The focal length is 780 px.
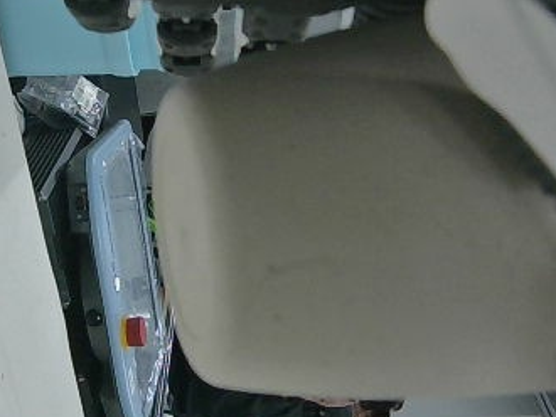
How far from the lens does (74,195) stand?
0.683 meters

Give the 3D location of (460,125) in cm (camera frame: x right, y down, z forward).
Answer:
(2.4, -1.1, 10.7)

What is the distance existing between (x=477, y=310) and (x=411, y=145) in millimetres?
23

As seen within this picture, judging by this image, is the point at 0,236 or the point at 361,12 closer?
the point at 361,12

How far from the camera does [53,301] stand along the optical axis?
583 mm

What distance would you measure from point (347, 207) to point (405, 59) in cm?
2.3

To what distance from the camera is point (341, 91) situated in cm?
11.0

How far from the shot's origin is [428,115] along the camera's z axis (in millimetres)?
107

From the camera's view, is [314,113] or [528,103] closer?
[528,103]

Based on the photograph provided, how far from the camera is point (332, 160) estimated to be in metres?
0.107

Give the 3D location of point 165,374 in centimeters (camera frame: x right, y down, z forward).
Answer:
(-14.1, 20.9, 97.6)

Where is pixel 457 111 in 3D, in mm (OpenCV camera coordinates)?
(24, -13, 107)

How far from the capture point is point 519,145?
105mm

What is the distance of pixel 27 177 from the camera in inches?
21.41

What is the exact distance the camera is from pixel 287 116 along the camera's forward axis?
110mm

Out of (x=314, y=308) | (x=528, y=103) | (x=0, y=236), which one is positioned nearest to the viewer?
(x=528, y=103)

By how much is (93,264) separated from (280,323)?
605 mm

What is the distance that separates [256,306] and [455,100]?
0.039m

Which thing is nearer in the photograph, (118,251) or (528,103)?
(528,103)

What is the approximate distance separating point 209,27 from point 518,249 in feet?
0.281

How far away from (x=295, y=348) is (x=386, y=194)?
0.97 inches

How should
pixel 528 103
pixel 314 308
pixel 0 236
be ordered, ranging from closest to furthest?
1. pixel 528 103
2. pixel 314 308
3. pixel 0 236

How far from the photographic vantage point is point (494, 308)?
0.339ft
